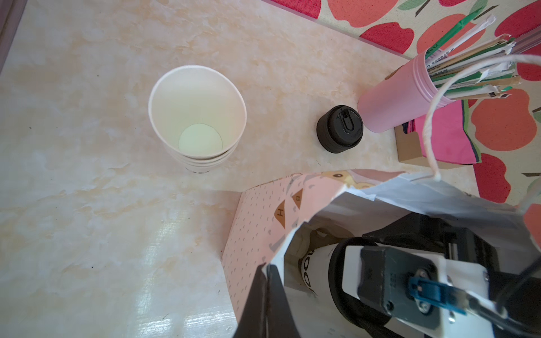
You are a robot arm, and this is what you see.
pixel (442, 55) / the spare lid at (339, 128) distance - 22.1 centimetres.
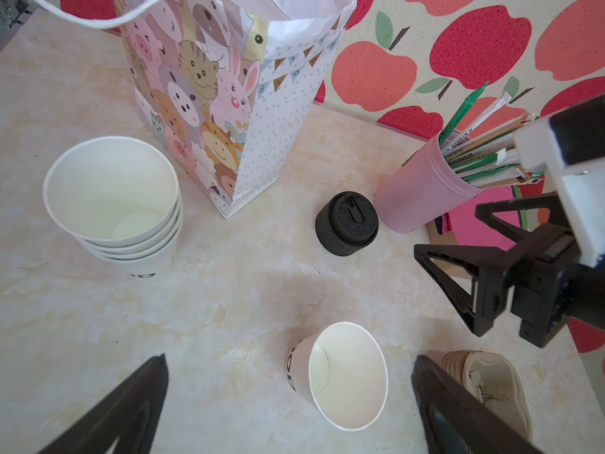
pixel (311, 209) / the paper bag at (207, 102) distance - 24.6 centimetres.
